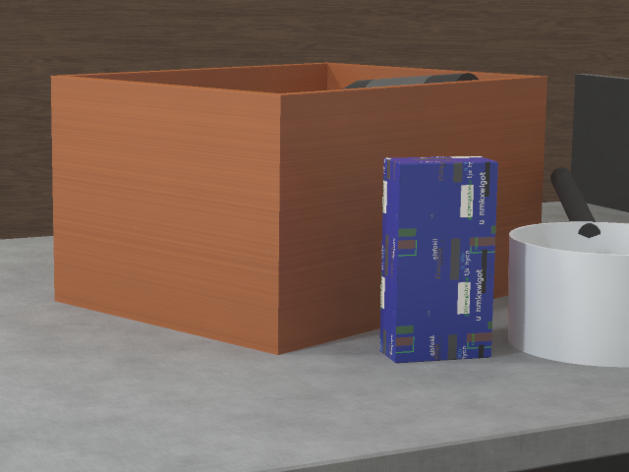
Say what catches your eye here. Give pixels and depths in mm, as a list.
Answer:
- box (437,258): 1219 mm

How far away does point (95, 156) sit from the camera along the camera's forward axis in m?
1.38

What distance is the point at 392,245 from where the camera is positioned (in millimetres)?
1221

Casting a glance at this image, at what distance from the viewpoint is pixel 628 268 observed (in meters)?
1.21

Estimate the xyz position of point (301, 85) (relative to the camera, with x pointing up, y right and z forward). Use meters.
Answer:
(0.170, -0.015, 1.655)

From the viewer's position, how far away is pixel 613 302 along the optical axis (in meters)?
1.21

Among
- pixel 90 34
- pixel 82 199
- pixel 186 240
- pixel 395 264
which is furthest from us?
pixel 90 34

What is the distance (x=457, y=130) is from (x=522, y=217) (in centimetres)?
15.2

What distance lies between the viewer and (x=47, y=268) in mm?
1601

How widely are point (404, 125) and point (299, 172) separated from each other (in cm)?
14.5

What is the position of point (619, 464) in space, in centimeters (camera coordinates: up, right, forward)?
(-32.8, 43.8, 211.1)

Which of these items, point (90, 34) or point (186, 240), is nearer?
point (186, 240)

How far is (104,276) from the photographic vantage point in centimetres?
138.7

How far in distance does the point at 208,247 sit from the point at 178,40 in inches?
122.53

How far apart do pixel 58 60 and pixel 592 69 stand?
1638mm

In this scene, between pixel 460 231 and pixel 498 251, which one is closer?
pixel 460 231

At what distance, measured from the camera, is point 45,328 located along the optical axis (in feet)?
4.36

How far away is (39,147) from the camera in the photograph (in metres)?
4.31
